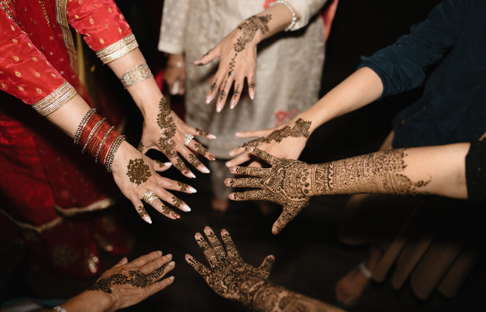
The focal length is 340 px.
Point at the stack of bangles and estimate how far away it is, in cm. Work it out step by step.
Location: (98, 138)
Edges: (84, 115), (110, 171)
Size in the image = √((110 − 84)² + (171 − 115)²) = 62 px
Actual size ≈ 8.0 cm
Distance from the camera = focal length × actual size ÷ size in the image = 340 × 8.0 ÷ 62 = 43.9 cm
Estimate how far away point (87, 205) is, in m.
0.581
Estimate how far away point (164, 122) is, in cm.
50.3
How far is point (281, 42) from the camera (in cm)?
58.7
